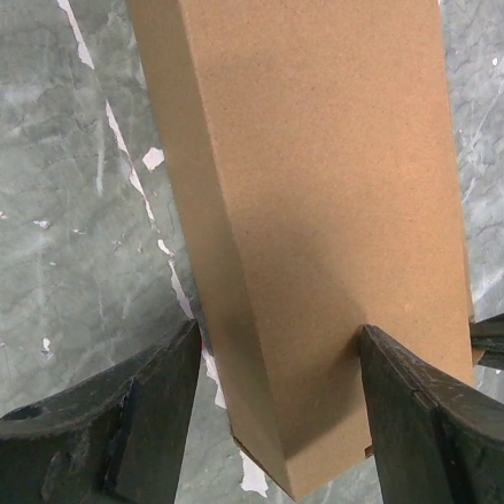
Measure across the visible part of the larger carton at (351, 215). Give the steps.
True span ~ 10.0 cm
Edge pixels: (190, 255), (458, 189)
Span in the image = sqrt((458 - 190)**2 + (255 - 189)**2) = 276 px
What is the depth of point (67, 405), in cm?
8.0
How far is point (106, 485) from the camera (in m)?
0.074
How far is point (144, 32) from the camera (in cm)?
14.0
